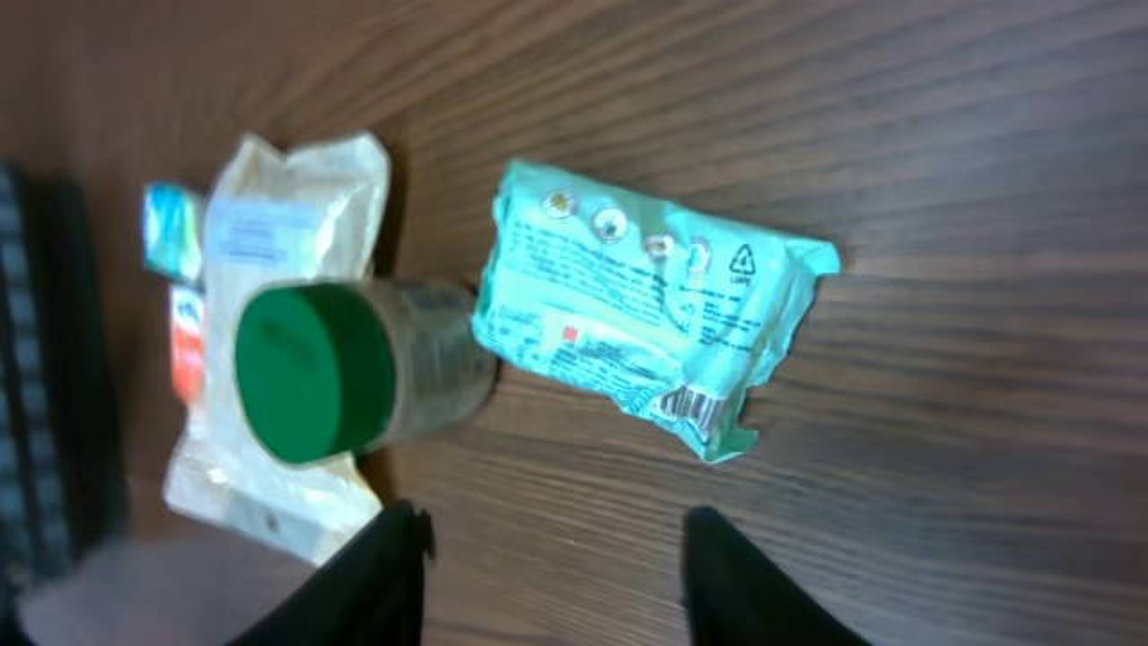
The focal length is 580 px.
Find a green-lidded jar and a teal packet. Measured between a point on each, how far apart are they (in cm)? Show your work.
Green-lidded jar: at (365, 368), depth ≈ 19.5 cm
Teal packet: at (648, 295), depth ≈ 19.1 cm
Offset across the image ≈ 9.8 cm
Depth offset = 19.5 − 19.1 = 0.4 cm
Total distance = √(offset across the image² + depth offset²) = √(9.8² + 0.4²) = 9.8 cm
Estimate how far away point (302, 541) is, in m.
0.32
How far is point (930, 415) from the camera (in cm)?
17.2
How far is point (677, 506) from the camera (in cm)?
22.0
